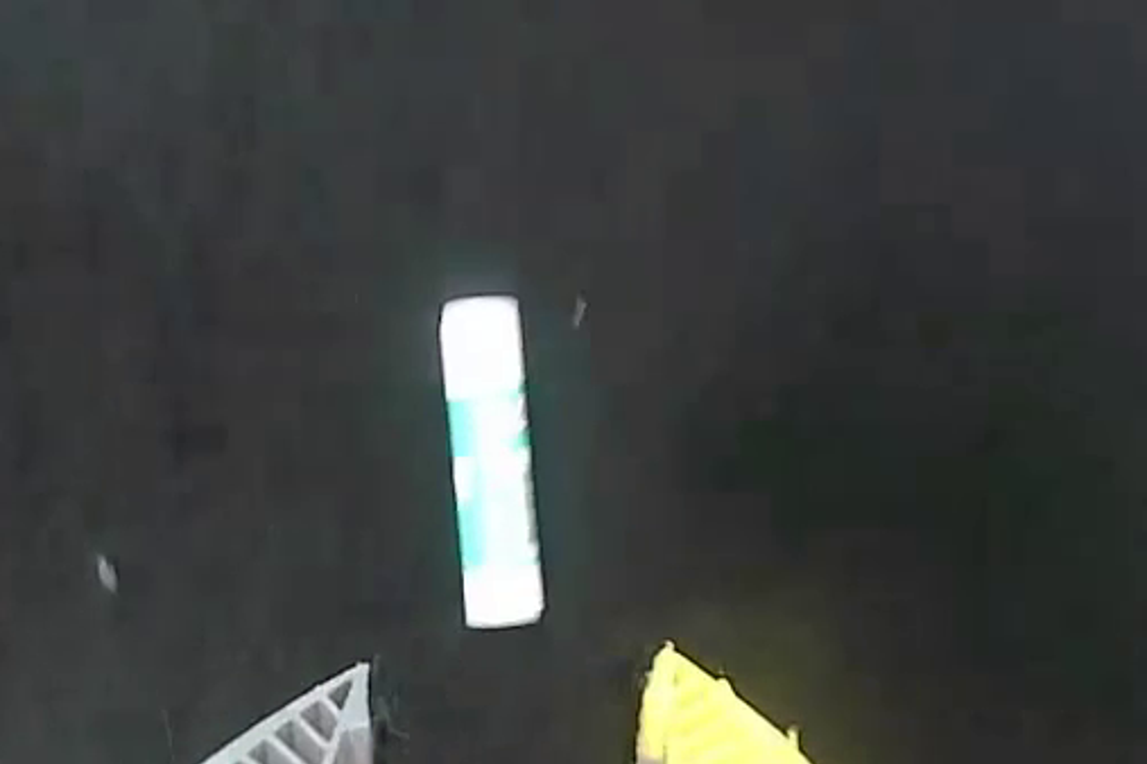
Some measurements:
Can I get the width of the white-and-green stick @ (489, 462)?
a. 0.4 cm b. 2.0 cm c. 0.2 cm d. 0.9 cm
b.
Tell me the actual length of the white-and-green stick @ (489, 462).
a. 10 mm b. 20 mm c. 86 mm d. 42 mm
c.
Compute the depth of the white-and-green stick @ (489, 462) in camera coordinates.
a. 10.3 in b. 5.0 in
a.
